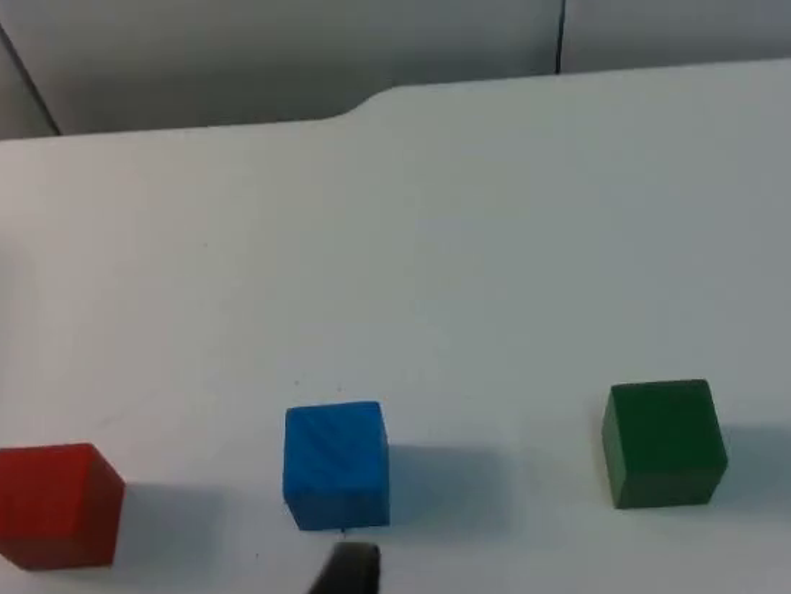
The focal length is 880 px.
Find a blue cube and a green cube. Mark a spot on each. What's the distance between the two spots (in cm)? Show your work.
Blue cube: pixel (337, 466), depth ~ 43.3 cm
Green cube: pixel (664, 441), depth ~ 42.8 cm
Gap across the image ~ 16.0 cm
Depth gap = 43.3 - 42.8 = 0.5 cm
Straight-line distance = sqrt(gap across the image**2 + depth gap**2) = sqrt(16.0**2 + 0.5**2) = 16.0 cm
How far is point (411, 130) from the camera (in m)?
0.631
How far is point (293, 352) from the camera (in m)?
0.534
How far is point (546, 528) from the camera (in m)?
0.461
